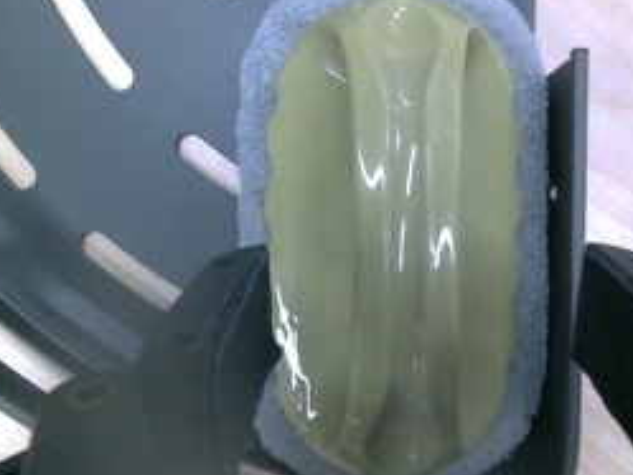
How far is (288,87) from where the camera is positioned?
4.37 inches

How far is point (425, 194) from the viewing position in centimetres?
9.7

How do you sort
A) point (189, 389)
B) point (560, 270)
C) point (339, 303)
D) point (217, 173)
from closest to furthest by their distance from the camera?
point (189, 389) → point (339, 303) → point (560, 270) → point (217, 173)

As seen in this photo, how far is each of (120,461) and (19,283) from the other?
131 mm

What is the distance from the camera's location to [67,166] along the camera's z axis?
170 millimetres

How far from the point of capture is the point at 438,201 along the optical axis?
0.319 feet

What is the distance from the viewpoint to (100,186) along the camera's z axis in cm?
16.9

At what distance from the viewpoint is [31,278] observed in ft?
0.562

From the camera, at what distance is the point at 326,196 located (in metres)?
0.104

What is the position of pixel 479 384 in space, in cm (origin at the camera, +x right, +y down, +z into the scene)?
(3.9, 3.5, 12.8)

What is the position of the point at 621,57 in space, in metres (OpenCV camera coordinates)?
(0.090, -0.054, 0.156)

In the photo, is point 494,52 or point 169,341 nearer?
point 169,341

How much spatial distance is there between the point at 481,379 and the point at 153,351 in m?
0.085

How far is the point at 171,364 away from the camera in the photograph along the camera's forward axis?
7.2 cm

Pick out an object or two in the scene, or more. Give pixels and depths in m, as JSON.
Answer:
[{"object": "tray", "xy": [26, 100], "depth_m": 0.170}]

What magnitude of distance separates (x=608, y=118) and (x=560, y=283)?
0.199ft

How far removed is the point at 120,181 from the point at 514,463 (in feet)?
0.453

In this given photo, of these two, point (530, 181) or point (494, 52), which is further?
point (530, 181)
